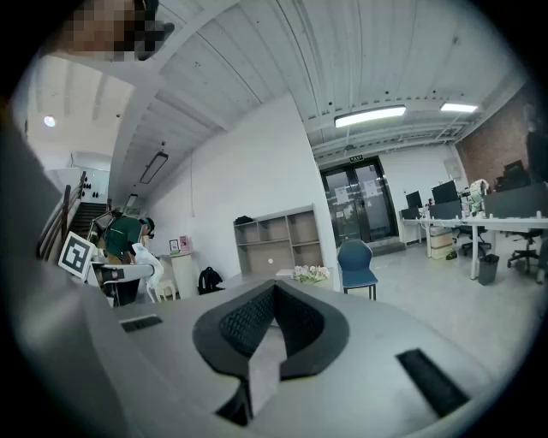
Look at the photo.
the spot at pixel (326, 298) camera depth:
0.07 m
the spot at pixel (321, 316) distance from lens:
0.05 m
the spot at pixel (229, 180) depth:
1.58 m
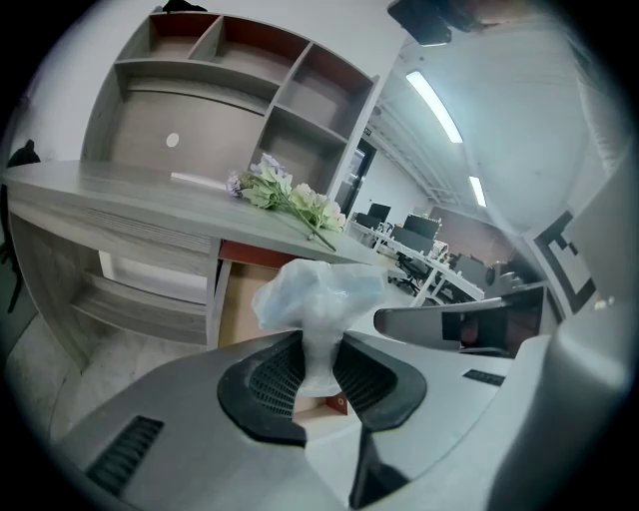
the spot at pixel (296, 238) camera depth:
0.17 m
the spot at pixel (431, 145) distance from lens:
2.09 m
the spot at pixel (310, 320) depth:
0.08 m
